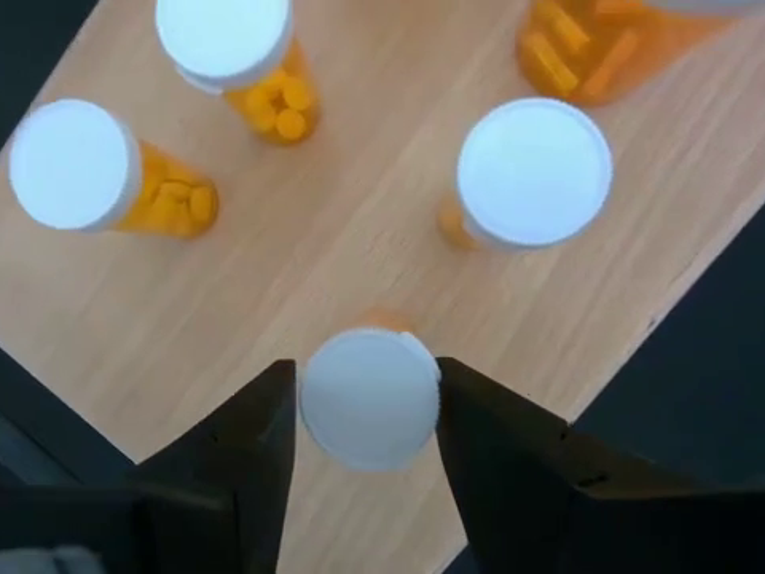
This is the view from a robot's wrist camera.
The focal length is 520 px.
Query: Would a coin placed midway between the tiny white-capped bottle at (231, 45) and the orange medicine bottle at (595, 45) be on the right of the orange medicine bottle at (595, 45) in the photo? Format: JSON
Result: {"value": "no"}
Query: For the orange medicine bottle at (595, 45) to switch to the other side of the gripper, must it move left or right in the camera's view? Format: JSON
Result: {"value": "left"}
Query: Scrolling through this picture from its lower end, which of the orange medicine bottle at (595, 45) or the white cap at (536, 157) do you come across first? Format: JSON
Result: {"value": "the white cap"}
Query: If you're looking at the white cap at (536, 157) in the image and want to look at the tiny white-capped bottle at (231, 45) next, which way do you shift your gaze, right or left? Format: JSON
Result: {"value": "left"}
